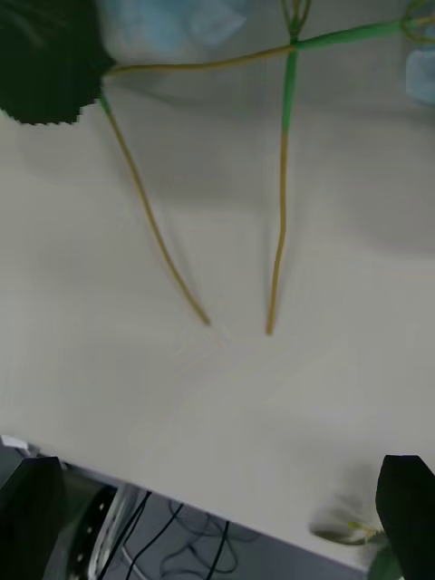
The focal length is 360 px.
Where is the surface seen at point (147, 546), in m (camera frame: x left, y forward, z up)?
(0.291, 1.563, -1.135)

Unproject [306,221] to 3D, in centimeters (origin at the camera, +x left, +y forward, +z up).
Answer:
(-5.9, 22.4, 4.4)

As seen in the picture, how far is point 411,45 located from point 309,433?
256 millimetres

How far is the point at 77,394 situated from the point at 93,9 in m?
0.287

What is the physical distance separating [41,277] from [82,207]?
0.073 meters

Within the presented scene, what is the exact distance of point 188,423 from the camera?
0.302 metres

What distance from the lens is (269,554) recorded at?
4.554 ft

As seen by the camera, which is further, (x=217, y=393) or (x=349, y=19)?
(x=217, y=393)

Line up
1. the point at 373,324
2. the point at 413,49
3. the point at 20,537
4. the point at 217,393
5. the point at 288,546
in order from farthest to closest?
the point at 288,546
the point at 217,393
the point at 373,324
the point at 413,49
the point at 20,537

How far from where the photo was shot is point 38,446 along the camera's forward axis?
36.2 cm

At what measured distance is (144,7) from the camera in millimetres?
165

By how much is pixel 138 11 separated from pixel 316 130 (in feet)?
0.361

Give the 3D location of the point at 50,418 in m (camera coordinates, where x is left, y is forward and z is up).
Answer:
(0.158, 0.343, -0.123)

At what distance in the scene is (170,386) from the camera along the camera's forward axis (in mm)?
293

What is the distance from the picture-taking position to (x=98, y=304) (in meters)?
0.284

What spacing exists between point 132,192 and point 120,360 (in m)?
0.138

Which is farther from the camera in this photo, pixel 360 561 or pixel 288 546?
pixel 288 546

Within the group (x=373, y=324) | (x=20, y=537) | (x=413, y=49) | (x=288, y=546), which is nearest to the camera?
(x=20, y=537)

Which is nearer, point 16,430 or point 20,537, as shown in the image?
point 20,537

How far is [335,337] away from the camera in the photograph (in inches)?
9.61

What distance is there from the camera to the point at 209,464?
12.26 inches

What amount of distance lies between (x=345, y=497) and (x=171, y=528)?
4.871 ft

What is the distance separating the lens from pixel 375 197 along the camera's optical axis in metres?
0.209
